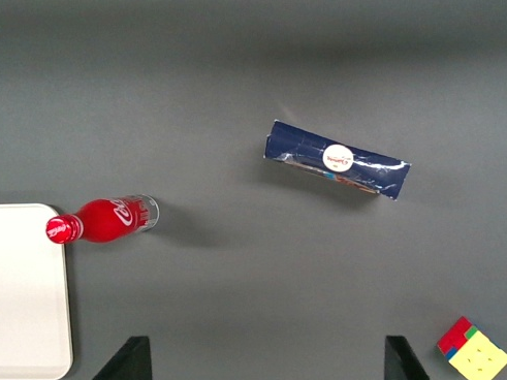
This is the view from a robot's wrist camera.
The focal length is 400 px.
**Question:** Is the bottle at (103, 221) to your left, gripper-wise?
**Answer:** yes

**Question:** Going 10 centimetres along the direction the fingers point: short of the bottle at (103, 221) still?
**Answer:** yes

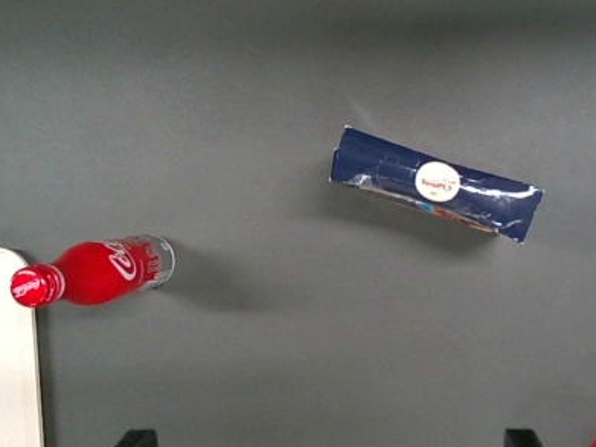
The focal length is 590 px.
**Question:** Is the bottle at (92, 272) to your left, gripper-wise?
**Answer:** yes

**Question:** Going 10 centimetres along the direction the fingers point: short of the bottle at (92, 272) still?
**Answer:** yes

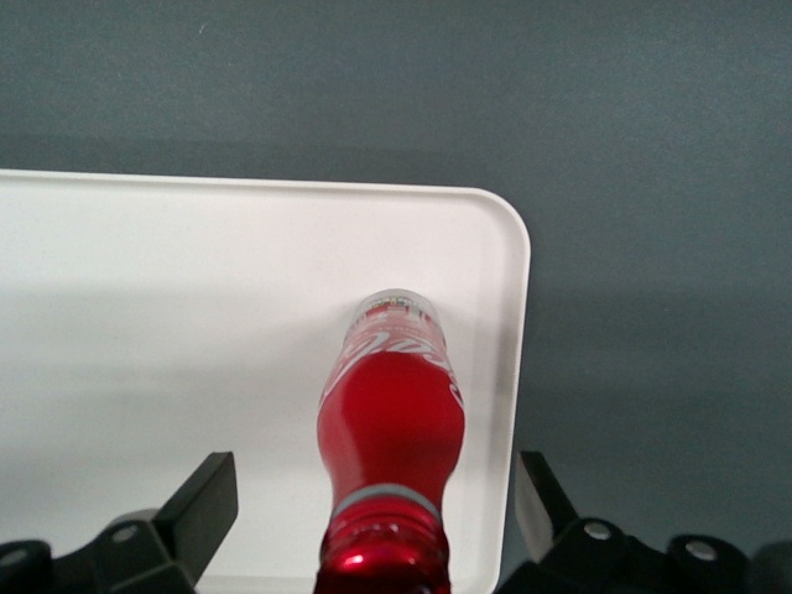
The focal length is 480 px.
**Question:** Is the tray at (177, 309) to your left, gripper-wise?
**Answer:** yes

**Question:** Going 20 centimetres along the direction the fingers point: short of the tray at (177, 309) still?
**Answer:** no

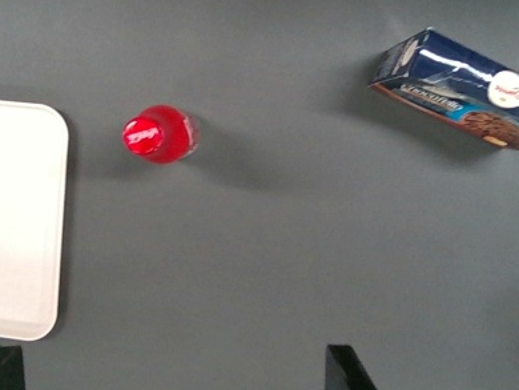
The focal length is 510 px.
**Question:** Is the bottle at (161, 135) to your left, gripper-wise?
**Answer:** yes

**Question:** Going 10 centimetres along the direction the fingers point: short of the bottle at (161, 135) still?
**Answer:** yes

